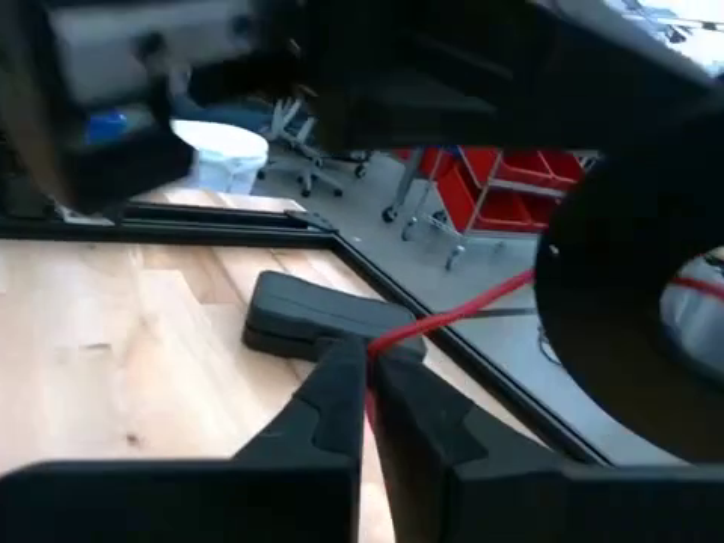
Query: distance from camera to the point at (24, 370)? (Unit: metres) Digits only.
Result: 0.301
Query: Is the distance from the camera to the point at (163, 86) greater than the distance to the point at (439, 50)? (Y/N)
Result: N
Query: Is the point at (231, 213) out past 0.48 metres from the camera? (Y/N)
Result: Y
